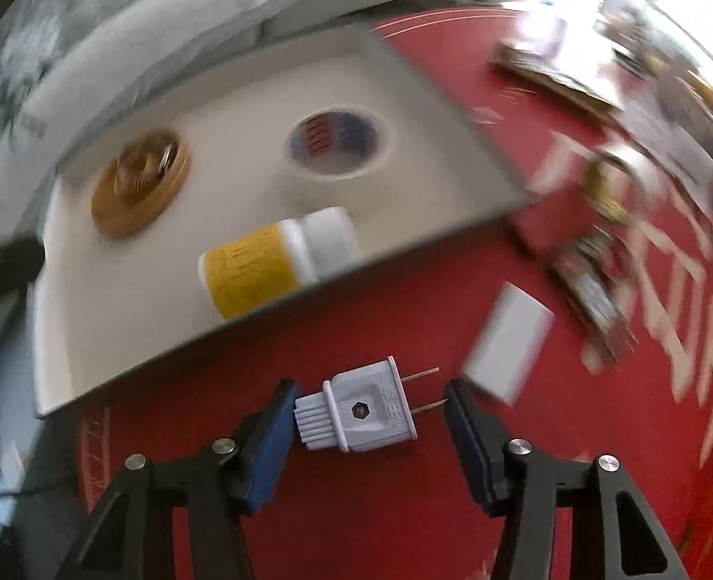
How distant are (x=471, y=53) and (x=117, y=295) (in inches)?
13.47

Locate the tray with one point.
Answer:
[446,109]

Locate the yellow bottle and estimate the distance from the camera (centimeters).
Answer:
[263, 267], 11.1 centimeters

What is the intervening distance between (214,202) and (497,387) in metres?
0.172

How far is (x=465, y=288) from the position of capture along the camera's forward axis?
0.142 m

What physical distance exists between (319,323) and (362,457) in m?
0.062

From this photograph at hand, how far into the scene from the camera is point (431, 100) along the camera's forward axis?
16.2 cm

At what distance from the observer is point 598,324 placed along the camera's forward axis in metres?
0.131

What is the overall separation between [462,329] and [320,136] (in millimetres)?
119

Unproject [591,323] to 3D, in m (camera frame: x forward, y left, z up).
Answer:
(0.133, -0.125, -0.017)

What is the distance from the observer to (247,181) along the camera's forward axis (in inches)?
6.44

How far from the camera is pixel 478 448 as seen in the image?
7.1 centimetres

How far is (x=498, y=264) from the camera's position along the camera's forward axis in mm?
146

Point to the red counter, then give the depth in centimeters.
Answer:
[369, 542], 10.6 centimeters

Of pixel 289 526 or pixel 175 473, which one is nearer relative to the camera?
pixel 175 473

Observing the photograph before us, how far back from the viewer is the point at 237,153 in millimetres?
172

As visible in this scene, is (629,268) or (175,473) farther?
(629,268)

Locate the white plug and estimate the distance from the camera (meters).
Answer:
(357, 412), 0.100 meters

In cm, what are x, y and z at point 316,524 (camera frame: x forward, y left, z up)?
(10.9, 1.9, -10.3)

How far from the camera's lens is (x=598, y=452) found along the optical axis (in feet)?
0.363

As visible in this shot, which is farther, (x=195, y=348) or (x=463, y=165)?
(x=463, y=165)
